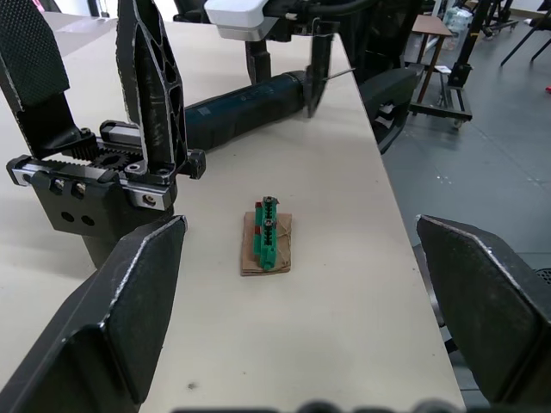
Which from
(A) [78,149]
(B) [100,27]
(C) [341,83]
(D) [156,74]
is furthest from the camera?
(B) [100,27]

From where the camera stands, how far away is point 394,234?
217mm

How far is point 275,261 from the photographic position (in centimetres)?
19.2

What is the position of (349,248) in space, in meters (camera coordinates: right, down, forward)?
(0.044, 0.026, 0.205)

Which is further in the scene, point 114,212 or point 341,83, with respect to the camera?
point 341,83

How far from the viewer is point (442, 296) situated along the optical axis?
0.09m

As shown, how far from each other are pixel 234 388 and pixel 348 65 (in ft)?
1.46

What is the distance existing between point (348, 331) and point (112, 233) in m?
0.12

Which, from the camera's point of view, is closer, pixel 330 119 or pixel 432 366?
pixel 432 366

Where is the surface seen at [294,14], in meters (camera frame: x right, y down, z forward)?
(0.014, -0.150, 0.266)

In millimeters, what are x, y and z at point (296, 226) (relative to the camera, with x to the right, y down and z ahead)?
(13, 14, 219)

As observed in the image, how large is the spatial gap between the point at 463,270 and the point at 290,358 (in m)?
0.10

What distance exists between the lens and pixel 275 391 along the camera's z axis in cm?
13.8

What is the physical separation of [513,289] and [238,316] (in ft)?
0.42

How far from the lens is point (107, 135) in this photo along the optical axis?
0.17 m

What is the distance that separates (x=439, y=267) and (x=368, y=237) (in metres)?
0.13

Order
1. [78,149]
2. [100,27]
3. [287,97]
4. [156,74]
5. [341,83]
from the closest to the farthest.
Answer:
[156,74], [78,149], [287,97], [341,83], [100,27]

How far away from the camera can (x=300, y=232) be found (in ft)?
0.70

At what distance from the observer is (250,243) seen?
0.667 feet

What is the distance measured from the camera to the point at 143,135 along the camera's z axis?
13.4 centimetres

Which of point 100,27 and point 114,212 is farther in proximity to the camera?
point 100,27

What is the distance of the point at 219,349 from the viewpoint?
0.15m

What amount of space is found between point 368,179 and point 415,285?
0.335ft
